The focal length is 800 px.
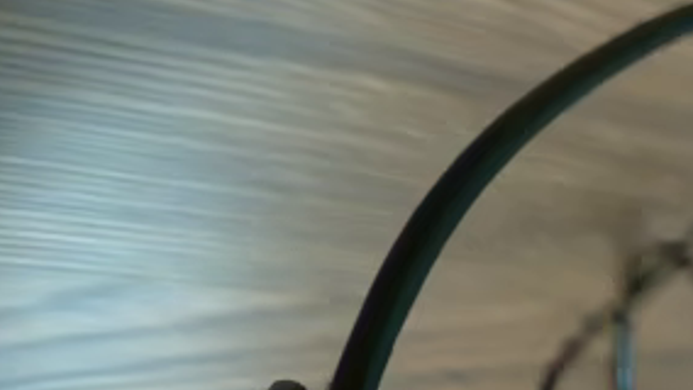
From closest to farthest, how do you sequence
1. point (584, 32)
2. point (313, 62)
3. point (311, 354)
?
point (313, 62) → point (584, 32) → point (311, 354)

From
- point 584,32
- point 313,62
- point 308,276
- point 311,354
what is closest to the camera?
point 313,62

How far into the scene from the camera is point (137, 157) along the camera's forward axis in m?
0.226

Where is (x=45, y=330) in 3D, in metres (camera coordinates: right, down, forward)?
(-0.094, 0.042, 0.249)

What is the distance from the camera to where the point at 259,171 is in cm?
24.0

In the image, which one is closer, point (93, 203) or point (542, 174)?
point (93, 203)

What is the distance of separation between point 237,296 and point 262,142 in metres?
0.058

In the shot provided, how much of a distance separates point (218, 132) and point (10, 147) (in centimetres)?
5.7

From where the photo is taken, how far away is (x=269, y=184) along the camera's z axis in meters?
0.243

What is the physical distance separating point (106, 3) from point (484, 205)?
14.1 centimetres

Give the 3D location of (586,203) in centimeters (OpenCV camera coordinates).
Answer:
(8.6, 0.3, 28.5)

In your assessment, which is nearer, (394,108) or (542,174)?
(394,108)

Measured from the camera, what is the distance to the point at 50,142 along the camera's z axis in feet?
0.709

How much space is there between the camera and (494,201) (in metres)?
0.272

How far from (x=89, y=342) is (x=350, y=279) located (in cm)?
8.8

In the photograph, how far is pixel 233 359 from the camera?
10.95 inches

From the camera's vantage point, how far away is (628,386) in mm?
352

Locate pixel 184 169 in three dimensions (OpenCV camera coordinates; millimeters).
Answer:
(-48, -8, 232)

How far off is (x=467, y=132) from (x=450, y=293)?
6.7 centimetres

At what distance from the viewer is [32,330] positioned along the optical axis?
24.8cm

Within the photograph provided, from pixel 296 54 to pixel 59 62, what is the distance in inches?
2.50

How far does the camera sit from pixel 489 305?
11.80 inches

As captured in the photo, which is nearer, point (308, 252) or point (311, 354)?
point (308, 252)
